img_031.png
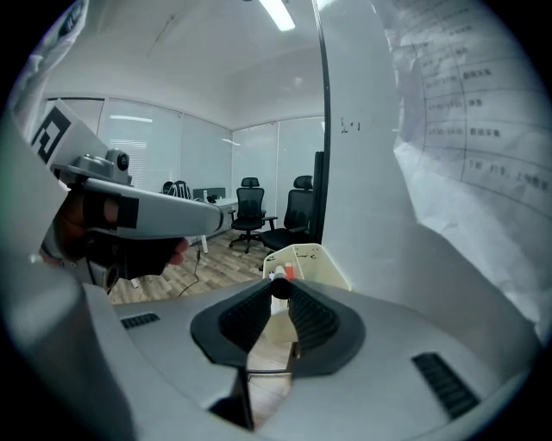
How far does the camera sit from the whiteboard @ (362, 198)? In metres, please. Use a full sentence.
Relative to the camera, the whiteboard @ (362, 198) sits at a depth of 0.13 meters.
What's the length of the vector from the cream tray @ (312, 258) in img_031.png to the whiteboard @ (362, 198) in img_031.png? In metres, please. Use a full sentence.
Measured in 3D, the distance from the cream tray @ (312, 258) in img_031.png to the whiteboard @ (362, 198) in img_031.png is 0.14 meters.
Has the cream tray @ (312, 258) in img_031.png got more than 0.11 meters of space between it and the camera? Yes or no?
Yes
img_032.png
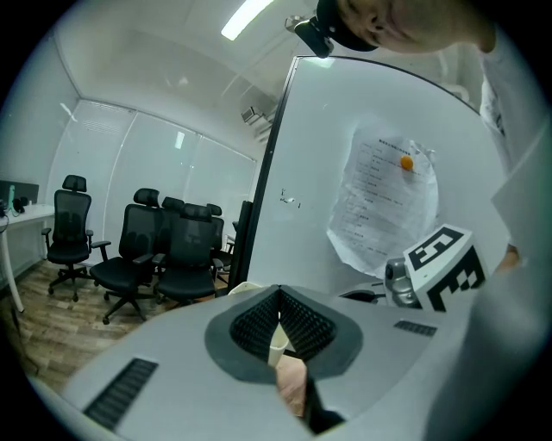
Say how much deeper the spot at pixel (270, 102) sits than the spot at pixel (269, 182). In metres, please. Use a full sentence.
The difference in camera distance, the spot at pixel (270, 102) minus the spot at pixel (269, 182), is 1.80 meters.
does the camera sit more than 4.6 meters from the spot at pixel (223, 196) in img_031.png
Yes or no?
No
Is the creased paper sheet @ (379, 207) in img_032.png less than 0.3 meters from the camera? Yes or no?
Yes
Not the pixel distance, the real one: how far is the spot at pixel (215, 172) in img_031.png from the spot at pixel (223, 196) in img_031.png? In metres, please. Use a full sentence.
distance from the spot at pixel (215, 172) in img_031.png to the spot at pixel (223, 196) in img_031.png is roughly 0.53 meters
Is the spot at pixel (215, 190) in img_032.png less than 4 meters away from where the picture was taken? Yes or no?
Yes
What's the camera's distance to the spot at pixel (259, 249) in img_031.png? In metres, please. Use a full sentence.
The picture puts the spot at pixel (259, 249) in img_031.png at a depth of 2.08 meters.
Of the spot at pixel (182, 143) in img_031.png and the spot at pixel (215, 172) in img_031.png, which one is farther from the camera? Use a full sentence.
Of the spot at pixel (215, 172) in img_031.png and the spot at pixel (182, 143) in img_031.png, the camera is farther from the spot at pixel (215, 172) in img_031.png.
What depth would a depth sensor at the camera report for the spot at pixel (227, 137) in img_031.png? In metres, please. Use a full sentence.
The z-distance from the camera to the spot at pixel (227, 137) in img_031.png is 2.39 meters.
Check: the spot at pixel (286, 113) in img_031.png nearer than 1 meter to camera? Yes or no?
No
